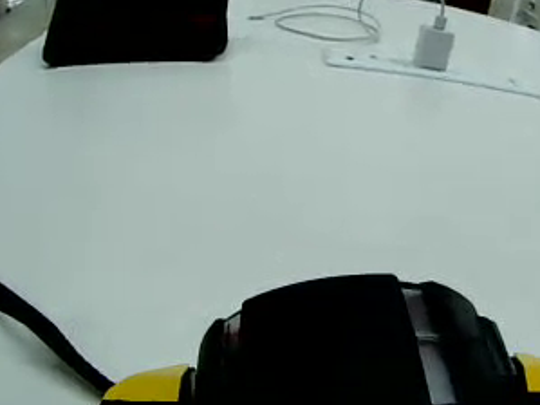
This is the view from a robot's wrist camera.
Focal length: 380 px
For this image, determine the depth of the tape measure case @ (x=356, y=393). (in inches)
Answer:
2.4 inches
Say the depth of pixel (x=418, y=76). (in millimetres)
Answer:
395 millimetres
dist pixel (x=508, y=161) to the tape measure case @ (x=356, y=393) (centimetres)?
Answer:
28.1 centimetres
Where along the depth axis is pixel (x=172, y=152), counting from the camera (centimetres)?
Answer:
26.2 centimetres
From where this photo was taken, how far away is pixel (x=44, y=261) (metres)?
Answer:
0.185 metres
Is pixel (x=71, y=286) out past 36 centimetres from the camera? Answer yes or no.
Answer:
no
